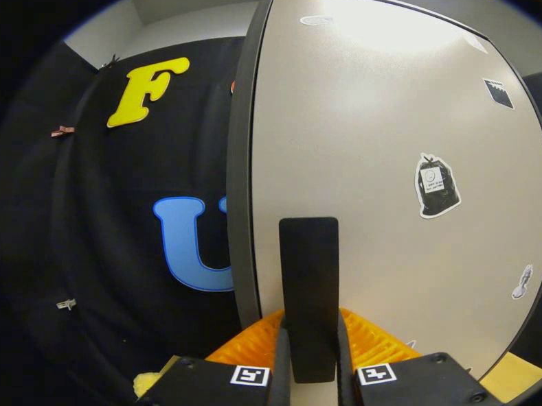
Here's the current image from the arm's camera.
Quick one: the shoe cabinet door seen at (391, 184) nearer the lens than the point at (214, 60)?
Yes
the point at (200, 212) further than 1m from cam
No
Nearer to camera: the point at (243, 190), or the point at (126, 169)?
Out of the point at (243, 190) and the point at (126, 169), closest to the camera is the point at (243, 190).
